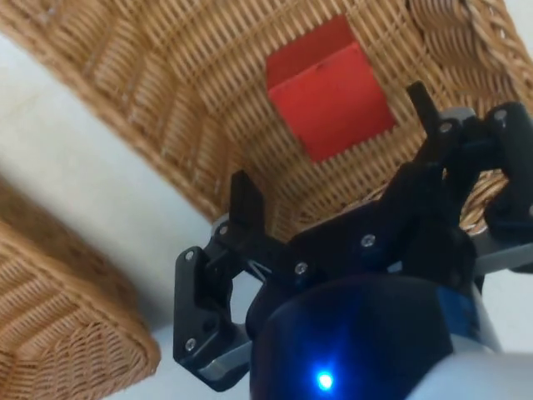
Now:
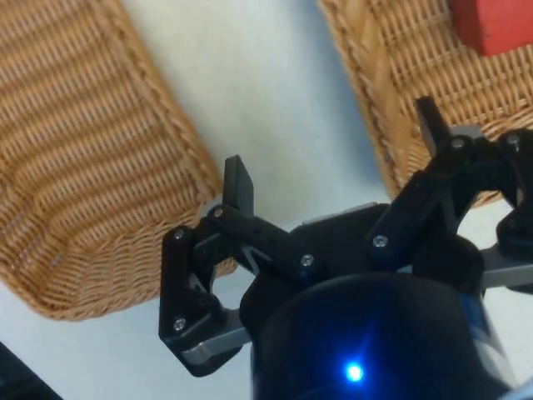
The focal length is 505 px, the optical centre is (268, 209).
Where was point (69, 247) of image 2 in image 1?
[17, 358]
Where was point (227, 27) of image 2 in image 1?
[84, 151]
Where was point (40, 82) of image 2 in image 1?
out of view
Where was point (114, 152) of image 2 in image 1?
[23, 276]
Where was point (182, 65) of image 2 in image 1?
[56, 191]
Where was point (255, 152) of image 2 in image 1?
[157, 249]
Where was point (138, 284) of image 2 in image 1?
[76, 392]
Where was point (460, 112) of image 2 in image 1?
[338, 186]
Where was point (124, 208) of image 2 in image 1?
[52, 319]
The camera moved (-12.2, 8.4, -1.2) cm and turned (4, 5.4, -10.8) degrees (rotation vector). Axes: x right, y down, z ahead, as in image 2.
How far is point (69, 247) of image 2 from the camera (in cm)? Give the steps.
Same point in image 1: (17, 358)
Lens distortion: small
Corrected for the turn = (17, 358) rotated by (-4, -5.4, 10.8) degrees = (-81, 348)
Shift in x = -81 − 69 = -150 px
Pixels from centre = -81 − 268 = -349 px
Depth = (focal length × move right − pixels from centre × move ahead) ÷ shift = (505 × (-12.2) − (-349) × (-1.2)) ÷ (-150) = (-6161 − 418.8) ÷ (-150) = -6579.8 ÷ (-150) = 43.9 cm
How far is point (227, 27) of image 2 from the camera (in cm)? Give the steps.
Same point in image 1: (84, 151)
Lens distortion: small
Corrected for the turn = (84, 151) rotated by (-4, -5.4, 10.8) degrees = (42, 146)
Shift in x = 42 − 227 = -185 px
Pixels from centre = 42 − 268 = -226 px
Depth = (focal length × move right − pixels from centre × move ahead) ÷ shift = (505 × (-12.2) − (-226) × (-1.2)) ÷ (-185) = (-6161 − 271.2) ÷ (-185) = -6432.2 ÷ (-185) = 34.8 cm
